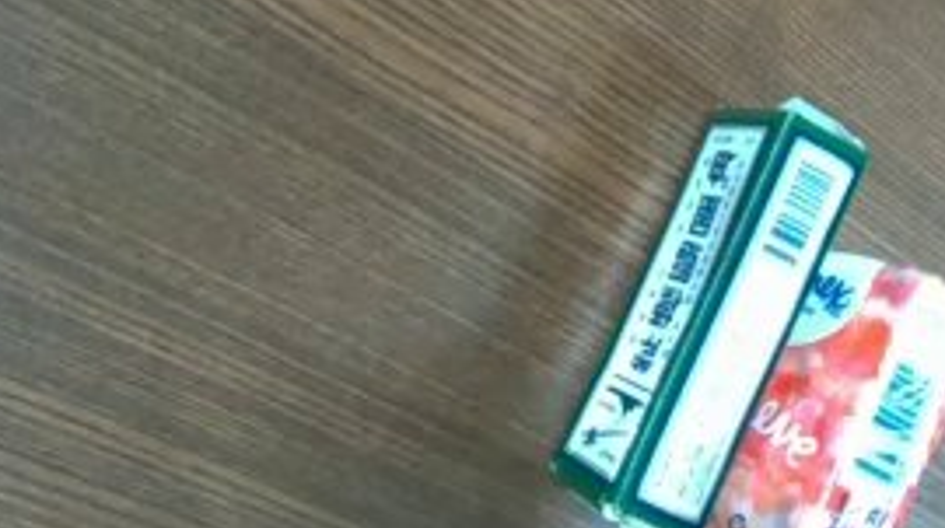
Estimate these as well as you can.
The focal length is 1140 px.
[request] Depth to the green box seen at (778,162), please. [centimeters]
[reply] It's roughly 24 cm from the lens.
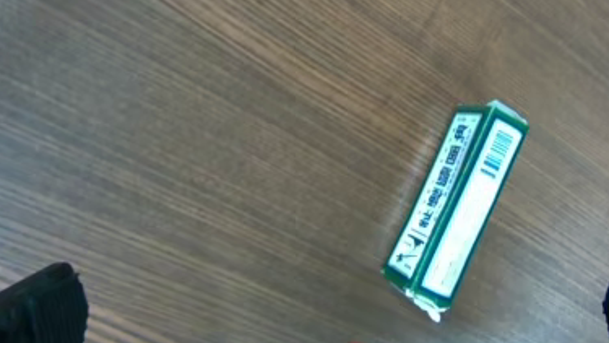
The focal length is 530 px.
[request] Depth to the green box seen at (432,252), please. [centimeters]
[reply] It's roughly 24 cm from the lens.
